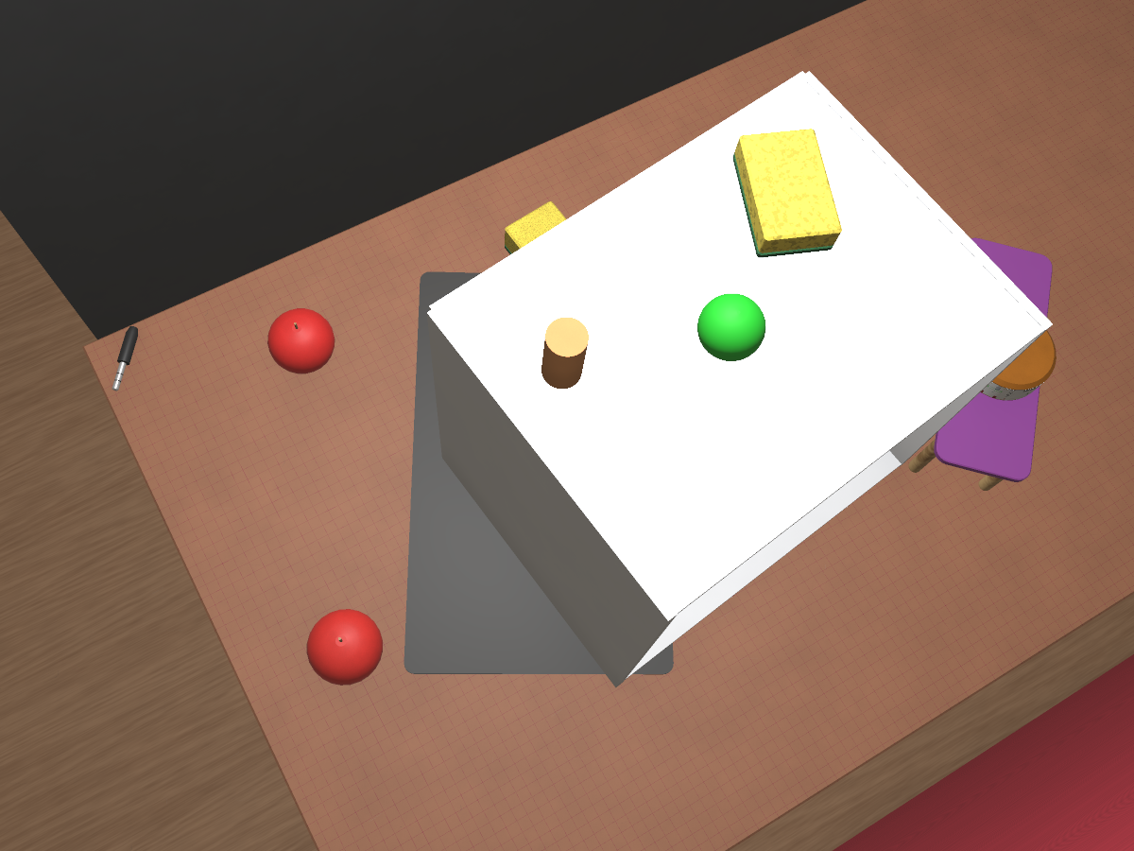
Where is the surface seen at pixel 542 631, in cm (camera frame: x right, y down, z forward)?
(-2.3, 19.4, 107.1)

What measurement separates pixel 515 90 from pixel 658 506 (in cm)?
81.3

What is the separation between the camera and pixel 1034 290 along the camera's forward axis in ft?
3.738

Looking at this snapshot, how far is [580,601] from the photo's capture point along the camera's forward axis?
3.156 feet

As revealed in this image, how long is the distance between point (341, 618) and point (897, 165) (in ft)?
1.991

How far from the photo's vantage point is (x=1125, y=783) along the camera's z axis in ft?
3.521

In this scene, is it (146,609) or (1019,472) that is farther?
(146,609)

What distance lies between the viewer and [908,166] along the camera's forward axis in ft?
4.226

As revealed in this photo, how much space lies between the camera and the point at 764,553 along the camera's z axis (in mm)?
1104

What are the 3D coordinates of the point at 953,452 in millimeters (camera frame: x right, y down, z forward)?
(366, 25, 1071)

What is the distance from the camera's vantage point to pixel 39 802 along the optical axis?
159.6 centimetres

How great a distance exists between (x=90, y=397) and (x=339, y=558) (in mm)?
926

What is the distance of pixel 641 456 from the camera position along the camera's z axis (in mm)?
796

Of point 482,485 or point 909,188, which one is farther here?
point 482,485

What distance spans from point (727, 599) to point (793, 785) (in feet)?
0.583

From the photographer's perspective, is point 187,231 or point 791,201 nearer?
point 791,201

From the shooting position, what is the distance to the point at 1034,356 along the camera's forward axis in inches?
42.26
